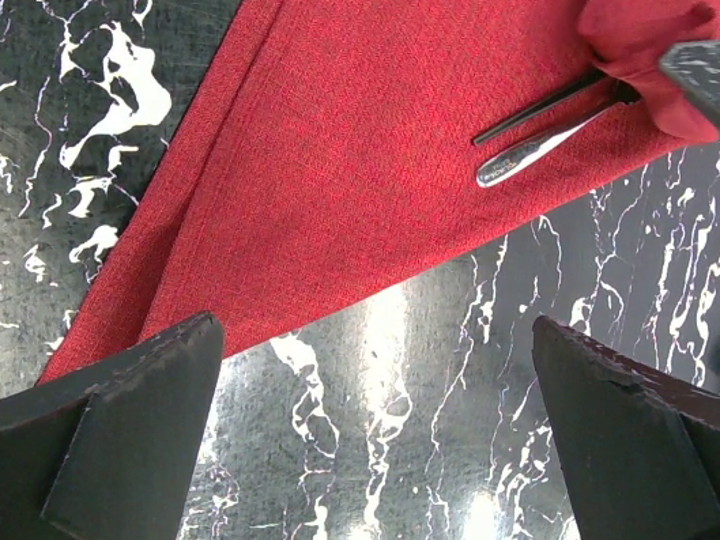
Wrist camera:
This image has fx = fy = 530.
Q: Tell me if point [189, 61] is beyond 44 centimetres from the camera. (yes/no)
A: no
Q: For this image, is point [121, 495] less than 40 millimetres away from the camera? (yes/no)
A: no
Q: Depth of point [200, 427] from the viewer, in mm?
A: 134 millimetres
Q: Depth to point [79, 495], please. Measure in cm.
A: 7.9 centimetres
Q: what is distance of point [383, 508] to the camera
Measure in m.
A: 0.319 metres
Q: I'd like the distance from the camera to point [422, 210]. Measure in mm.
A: 286 millimetres
